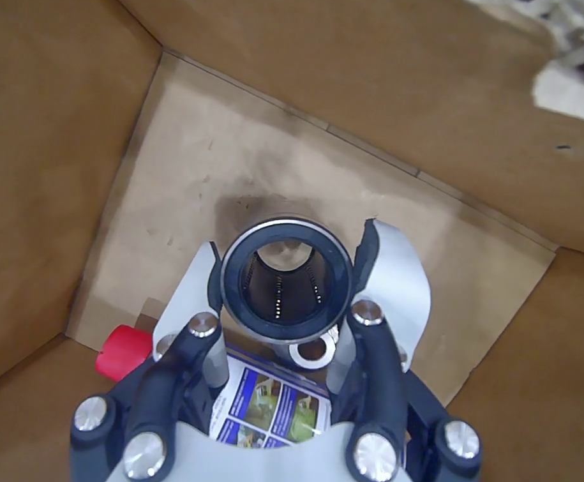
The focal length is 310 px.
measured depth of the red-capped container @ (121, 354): 172 mm.
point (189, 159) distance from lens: 193 mm.
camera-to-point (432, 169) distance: 177 mm.
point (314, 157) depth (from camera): 193 mm.
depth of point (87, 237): 194 mm.
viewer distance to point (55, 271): 175 mm.
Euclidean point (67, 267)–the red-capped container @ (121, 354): 68 mm.
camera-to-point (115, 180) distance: 195 mm.
